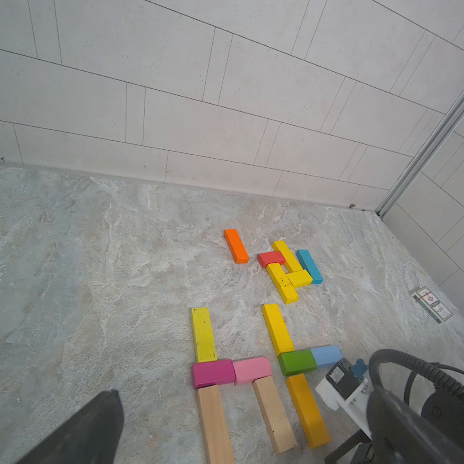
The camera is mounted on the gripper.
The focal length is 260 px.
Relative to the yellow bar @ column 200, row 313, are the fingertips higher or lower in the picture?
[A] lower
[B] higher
A
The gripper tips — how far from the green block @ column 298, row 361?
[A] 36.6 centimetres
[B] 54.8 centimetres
A
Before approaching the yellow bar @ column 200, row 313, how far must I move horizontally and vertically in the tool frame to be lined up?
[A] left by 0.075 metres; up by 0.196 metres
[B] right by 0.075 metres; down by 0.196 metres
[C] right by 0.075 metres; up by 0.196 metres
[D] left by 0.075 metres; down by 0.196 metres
D
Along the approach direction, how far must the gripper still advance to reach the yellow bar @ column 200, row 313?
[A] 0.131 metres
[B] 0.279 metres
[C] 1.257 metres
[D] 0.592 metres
B
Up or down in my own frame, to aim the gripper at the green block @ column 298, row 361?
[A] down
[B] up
A
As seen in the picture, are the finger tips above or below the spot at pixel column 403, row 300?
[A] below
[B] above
A
